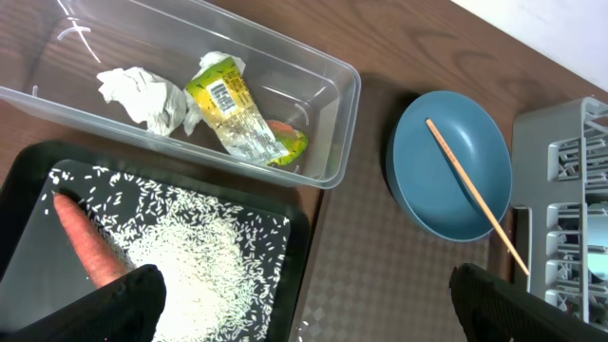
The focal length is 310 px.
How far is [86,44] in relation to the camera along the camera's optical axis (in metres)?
0.326

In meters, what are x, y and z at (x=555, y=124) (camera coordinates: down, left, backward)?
(-0.072, -0.382, -0.469)

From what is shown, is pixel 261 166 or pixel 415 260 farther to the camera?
pixel 415 260

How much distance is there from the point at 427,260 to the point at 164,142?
36.5cm

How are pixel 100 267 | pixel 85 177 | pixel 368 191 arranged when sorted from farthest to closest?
pixel 368 191, pixel 85 177, pixel 100 267

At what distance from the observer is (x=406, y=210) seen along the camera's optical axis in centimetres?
39.7

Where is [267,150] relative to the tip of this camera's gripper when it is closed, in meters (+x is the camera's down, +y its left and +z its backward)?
(-0.056, 0.042, -0.241)

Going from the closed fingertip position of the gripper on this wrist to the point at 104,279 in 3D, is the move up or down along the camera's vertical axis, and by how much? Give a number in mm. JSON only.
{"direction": "down", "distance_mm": 65}

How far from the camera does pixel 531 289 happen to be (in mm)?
440

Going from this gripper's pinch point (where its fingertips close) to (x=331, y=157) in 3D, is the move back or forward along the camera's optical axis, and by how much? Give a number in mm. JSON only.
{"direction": "forward", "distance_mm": 223}

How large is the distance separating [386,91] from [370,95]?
0.091ft

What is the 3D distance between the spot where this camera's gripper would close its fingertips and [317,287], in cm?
29.3

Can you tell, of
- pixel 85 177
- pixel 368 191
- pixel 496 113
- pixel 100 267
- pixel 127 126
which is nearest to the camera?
pixel 127 126

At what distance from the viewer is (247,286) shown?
0.341m

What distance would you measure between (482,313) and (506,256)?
0.486m

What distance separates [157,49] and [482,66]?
50.9 cm

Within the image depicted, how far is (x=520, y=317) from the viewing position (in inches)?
2.66

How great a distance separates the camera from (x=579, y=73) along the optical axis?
2.045 ft

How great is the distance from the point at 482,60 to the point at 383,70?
0.212 m

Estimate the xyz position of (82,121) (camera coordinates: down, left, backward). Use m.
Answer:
(-0.038, 0.171, -0.232)

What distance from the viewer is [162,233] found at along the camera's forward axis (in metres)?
0.320

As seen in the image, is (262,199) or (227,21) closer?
(227,21)

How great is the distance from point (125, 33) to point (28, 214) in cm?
20.8

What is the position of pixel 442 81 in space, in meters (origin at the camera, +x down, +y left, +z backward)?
(-0.145, -0.217, -0.492)

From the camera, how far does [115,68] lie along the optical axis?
1.085 ft

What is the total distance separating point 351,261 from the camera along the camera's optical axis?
38.9 cm
